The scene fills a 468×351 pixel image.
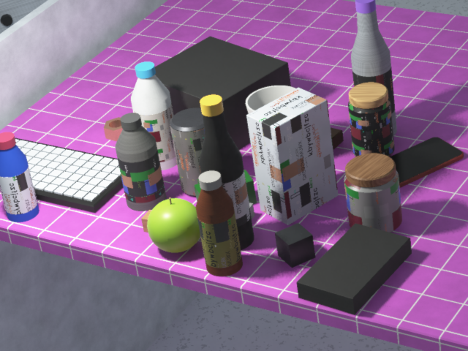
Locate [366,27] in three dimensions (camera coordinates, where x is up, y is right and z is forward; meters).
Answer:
(0.222, 0.199, 2.212)

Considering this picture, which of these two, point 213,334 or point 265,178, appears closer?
point 265,178

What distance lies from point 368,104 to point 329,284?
35.4 centimetres

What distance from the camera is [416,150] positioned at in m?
2.245

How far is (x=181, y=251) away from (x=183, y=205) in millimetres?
66

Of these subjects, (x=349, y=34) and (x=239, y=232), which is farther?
(x=349, y=34)

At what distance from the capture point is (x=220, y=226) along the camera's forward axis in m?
2.003

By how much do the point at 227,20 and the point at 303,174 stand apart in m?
0.697

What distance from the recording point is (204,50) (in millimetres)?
2426

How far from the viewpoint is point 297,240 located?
202.8 centimetres

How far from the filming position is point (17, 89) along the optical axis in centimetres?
255.2

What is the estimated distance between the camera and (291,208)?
2125mm

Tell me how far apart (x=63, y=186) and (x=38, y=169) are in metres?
0.074

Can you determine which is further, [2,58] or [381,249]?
[2,58]

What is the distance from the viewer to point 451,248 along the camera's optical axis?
2030 mm

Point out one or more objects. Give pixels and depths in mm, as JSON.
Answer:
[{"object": "box", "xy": [292, 155], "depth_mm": 2089}, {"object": "keyboard", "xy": [71, 175], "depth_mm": 2306}]

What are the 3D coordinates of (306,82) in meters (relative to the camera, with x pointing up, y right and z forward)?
(0.156, 0.123, 2.492)

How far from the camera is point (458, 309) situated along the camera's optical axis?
6.279 feet
